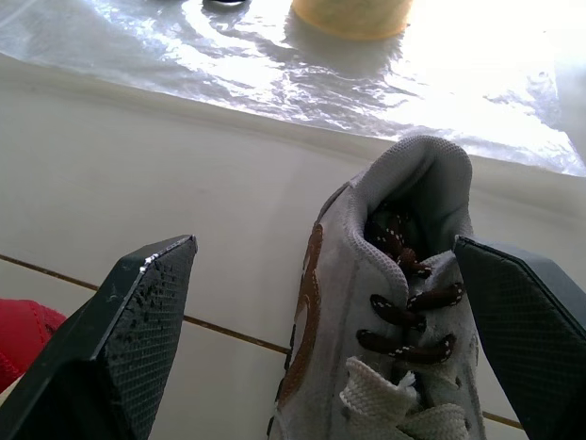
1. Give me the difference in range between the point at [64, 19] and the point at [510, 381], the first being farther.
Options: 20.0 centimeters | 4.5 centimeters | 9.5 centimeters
20.0 centimeters
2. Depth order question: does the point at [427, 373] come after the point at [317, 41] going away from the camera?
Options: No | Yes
No
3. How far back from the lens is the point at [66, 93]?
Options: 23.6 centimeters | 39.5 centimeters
23.6 centimeters
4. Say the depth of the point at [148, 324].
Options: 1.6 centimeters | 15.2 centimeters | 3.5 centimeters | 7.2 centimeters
7.2 centimeters
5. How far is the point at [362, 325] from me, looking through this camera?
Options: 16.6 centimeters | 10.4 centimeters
10.4 centimeters
